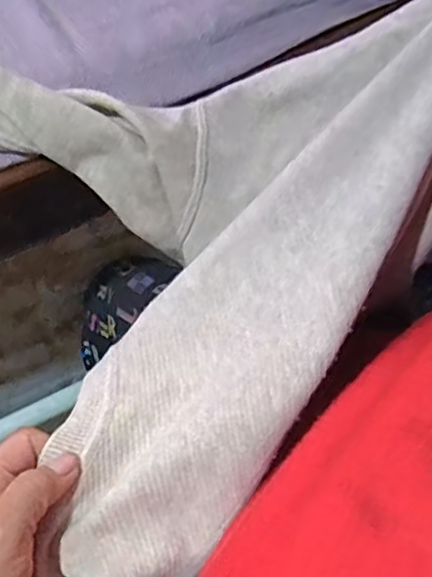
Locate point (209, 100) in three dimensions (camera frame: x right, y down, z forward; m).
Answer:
(-0.007, -0.128, 0.439)

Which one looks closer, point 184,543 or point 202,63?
point 184,543

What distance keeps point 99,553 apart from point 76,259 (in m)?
0.42

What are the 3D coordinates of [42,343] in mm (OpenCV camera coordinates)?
(-228, 72, 772)

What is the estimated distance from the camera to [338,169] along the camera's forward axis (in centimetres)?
37.0

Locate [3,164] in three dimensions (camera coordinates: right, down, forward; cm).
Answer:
(-16.1, -9.2, 45.4)

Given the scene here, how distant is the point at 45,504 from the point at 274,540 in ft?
0.41

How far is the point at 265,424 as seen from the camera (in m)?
0.33

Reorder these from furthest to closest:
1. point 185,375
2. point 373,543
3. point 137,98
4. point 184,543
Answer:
1. point 137,98
2. point 185,375
3. point 184,543
4. point 373,543

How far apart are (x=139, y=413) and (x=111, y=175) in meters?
0.18

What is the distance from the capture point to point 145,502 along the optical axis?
0.32m

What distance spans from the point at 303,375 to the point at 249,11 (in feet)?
1.16

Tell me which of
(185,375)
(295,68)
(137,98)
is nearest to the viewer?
(185,375)

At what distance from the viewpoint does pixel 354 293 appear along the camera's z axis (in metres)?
0.34

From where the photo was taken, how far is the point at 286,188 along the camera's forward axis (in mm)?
382

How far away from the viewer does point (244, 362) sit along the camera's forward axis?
353 mm

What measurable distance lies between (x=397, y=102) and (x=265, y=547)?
0.821 ft

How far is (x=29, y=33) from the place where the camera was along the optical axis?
0.51 m

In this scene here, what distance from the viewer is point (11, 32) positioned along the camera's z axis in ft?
1.68

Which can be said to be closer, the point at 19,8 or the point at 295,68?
the point at 295,68

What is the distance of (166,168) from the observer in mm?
431

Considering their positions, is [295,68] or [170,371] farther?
[295,68]

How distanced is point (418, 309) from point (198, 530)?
23.2 centimetres
